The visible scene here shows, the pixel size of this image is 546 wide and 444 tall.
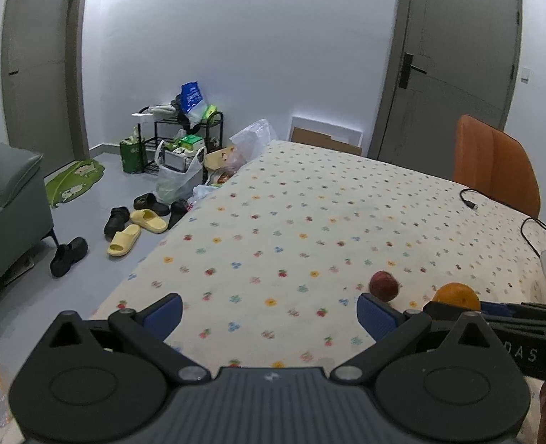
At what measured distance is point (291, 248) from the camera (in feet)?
0.780

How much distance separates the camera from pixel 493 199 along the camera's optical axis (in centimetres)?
55.3

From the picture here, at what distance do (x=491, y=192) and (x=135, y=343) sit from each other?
85.5 cm

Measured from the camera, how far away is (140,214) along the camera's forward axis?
139.0cm

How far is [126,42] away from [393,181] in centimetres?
227.6

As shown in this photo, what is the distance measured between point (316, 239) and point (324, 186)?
0.400 feet

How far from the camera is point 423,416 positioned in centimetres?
3.8

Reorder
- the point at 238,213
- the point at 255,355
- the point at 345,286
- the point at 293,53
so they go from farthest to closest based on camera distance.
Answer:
the point at 293,53
the point at 238,213
the point at 345,286
the point at 255,355

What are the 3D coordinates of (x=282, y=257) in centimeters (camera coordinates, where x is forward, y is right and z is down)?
(22.6, 0.8, 3.0)

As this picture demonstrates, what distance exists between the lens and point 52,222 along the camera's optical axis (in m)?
1.041

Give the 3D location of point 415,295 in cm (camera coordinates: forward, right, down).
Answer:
(20.2, 12.4, 6.2)

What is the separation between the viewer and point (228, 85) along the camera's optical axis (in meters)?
1.600

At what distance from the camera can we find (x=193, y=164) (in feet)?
4.955

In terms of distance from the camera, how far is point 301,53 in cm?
137.9

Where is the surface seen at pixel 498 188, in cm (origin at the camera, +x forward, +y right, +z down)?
(57.0, 65.9, -10.7)

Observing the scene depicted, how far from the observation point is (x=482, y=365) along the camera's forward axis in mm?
48

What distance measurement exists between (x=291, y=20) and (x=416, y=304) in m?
1.688

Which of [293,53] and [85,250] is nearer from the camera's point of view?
[85,250]

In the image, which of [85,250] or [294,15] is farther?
[294,15]

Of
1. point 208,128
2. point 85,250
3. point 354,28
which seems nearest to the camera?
point 85,250

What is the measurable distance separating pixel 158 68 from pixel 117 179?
2.990 ft

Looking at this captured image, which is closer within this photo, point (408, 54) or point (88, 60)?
point (408, 54)

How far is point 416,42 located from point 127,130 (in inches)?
89.56
